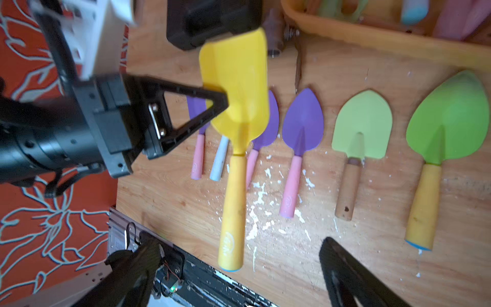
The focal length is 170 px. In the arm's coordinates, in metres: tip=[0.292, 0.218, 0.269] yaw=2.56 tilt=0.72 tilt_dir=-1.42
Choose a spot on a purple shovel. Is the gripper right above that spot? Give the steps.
Purple shovel: pixel (304, 118)
Spot straight below the gripper: (311, 186)
Error right in the picture: about -0.009 m
Error up in the picture: about 0.114 m
Picture right, in the arm's axes = (cos(yaw), sin(yaw)) = (cos(2.56), sin(2.56)) = (-0.836, 0.549)
Picture up, in the arm's axes = (-sin(yaw), cos(yaw)) = (-0.549, -0.836)
Move = error right * picture right + error up * picture up = -0.009 * (-0.836, 0.549) + 0.114 * (-0.549, -0.836) = (-0.055, -0.100) m
New position = tip + move = (0.292, 0.218) + (-0.055, -0.100) = (0.237, 0.118) m
Distance to move = sqrt((-0.055)^2 + (-0.100)^2) = 0.114 m
Lined up (within 0.02 m)? 0.114 >= 0.02, so no
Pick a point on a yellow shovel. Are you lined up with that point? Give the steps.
Yellow shovel: pixel (232, 59)
Spot straight below the gripper: (311, 186)
Error right in the picture: about -0.041 m
Error up in the picture: about 0.135 m
Picture right, in the arm's axes = (cos(yaw), sin(yaw)) = (cos(2.56), sin(2.56)) = (-0.836, 0.549)
Picture up, in the arm's axes = (-sin(yaw), cos(yaw)) = (-0.549, -0.836)
Move = error right * picture right + error up * picture up = -0.041 * (-0.836, 0.549) + 0.135 * (-0.549, -0.836) = (-0.040, -0.135) m
New position = tip + move = (0.292, 0.218) + (-0.040, -0.135) = (0.252, 0.083) m
Distance to move = sqrt((-0.040)^2 + (-0.135)^2) = 0.141 m
Lined up (within 0.02 m)? 0.141 >= 0.02, so no
